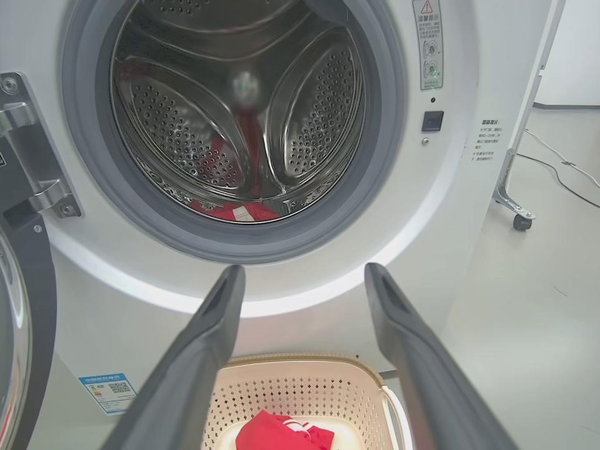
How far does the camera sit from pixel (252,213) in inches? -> ~15.6 inches.
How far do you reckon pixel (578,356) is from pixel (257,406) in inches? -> ~25.4 inches.
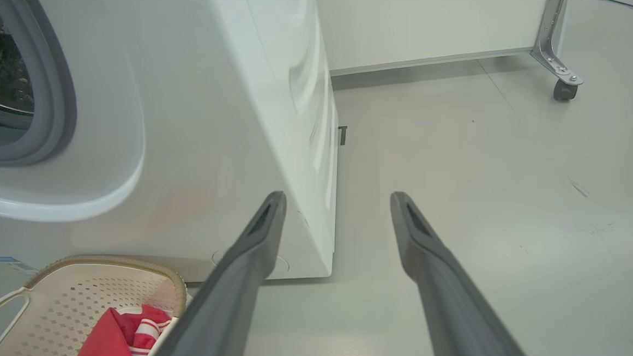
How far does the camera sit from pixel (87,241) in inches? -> ~14.4 inches.
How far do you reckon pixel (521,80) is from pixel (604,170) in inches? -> ~14.2 inches.
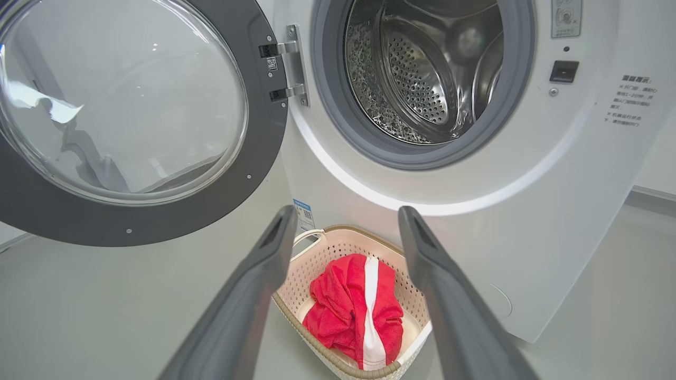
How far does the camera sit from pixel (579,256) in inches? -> ~12.6 inches.
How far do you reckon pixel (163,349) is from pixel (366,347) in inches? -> ~16.6 inches.
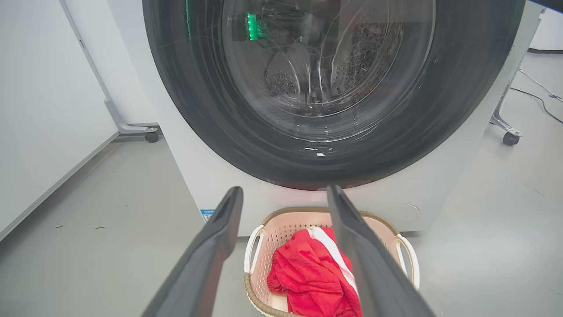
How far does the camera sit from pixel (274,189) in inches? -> ~18.7 inches.
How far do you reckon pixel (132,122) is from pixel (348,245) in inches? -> ~53.2 inches.
